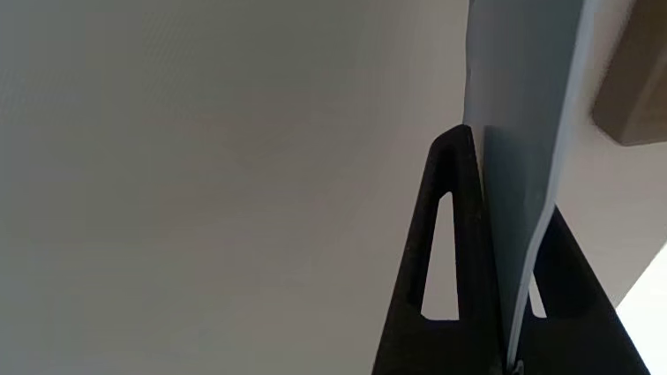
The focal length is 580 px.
Prompt: Which sits in front relative to the camera, pixel [340, 40] or pixel [389, 248]?
(1) pixel [340, 40]
(2) pixel [389, 248]
Response: 1

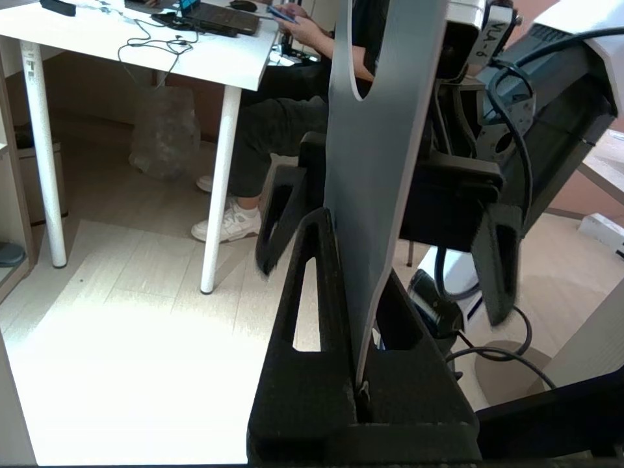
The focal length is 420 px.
Prompt: Which sits in front relative to the camera, pixel [15, 212] or pixel [591, 223]?
(1) pixel [15, 212]
(2) pixel [591, 223]
Response: 1

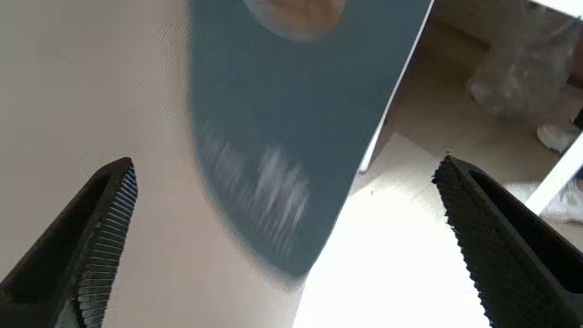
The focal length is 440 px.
Prompt: Which sits in front relative to the camera, pixel [174, 26] or pixel [190, 212]?
(1) pixel [174, 26]
(2) pixel [190, 212]
Response: 1

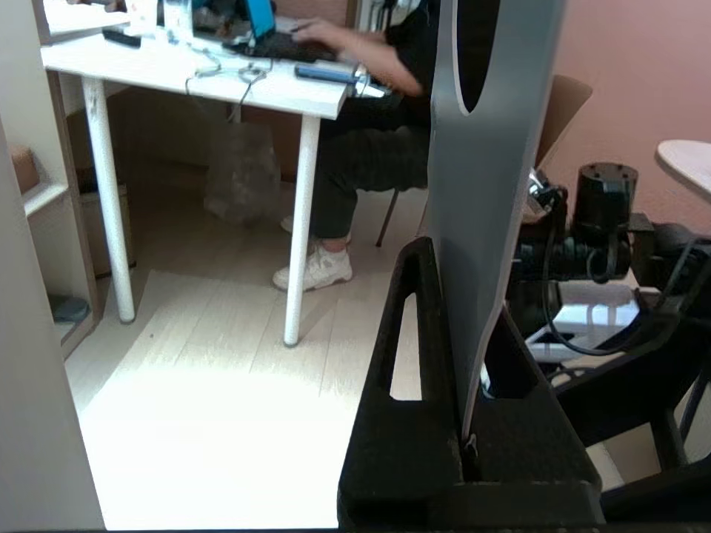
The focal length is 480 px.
Prompt: Which sits in front relative to the camera, pixel [300, 438] or pixel [204, 137]?
(1) pixel [300, 438]
(2) pixel [204, 137]
Response: 1

